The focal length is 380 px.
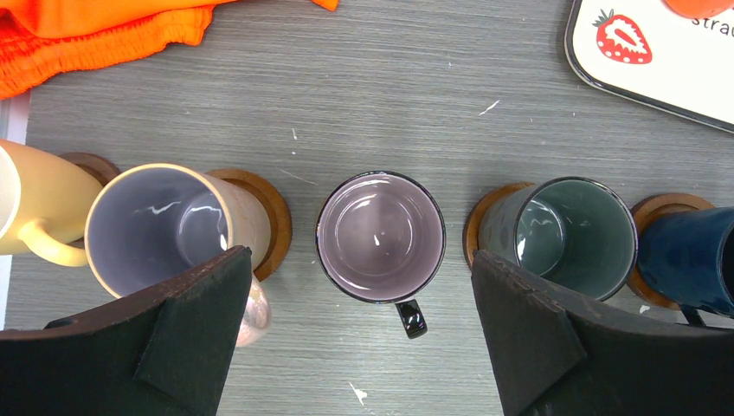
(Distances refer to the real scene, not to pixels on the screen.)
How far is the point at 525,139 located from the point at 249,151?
26.0 cm

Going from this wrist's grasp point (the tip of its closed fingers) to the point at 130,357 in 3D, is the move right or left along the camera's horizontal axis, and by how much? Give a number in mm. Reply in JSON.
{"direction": "left", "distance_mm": 45}

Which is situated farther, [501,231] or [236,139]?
[236,139]

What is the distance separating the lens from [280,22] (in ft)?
1.15

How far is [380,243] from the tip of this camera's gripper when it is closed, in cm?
19.3

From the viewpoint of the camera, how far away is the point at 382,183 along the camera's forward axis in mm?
323

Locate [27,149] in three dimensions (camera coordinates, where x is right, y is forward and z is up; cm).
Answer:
(-23.3, 25.4, 4.2)

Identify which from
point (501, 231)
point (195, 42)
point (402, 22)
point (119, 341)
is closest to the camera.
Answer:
point (119, 341)

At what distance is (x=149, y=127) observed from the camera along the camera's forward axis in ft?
1.12

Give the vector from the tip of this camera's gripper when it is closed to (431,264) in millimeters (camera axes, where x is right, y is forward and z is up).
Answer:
(49, 118, -21)

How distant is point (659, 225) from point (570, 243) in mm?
82

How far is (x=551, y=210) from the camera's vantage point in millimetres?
339

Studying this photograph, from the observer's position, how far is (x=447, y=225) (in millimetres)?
348

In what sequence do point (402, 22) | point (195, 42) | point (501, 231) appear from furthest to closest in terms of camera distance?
1. point (402, 22)
2. point (195, 42)
3. point (501, 231)

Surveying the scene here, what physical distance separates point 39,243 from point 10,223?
1.9 centimetres

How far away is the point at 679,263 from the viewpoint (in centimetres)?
30.0

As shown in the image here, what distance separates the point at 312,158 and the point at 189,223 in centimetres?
12.3

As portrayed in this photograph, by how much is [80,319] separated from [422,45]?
350 mm

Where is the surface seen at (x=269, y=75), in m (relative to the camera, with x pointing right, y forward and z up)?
(-0.091, 0.348, 0.126)

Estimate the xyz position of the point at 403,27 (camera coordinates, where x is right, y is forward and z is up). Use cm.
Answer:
(3.5, 35.6, 17.5)

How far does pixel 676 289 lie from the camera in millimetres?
311

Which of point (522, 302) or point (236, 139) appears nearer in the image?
point (522, 302)

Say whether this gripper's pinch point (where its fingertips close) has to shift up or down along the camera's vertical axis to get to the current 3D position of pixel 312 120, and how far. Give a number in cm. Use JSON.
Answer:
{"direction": "up", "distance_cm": 10.1}

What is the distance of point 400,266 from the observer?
0.34 metres

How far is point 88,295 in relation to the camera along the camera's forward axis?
33.1 centimetres

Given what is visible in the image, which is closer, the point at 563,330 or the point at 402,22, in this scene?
the point at 563,330

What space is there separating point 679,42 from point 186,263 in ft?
1.68
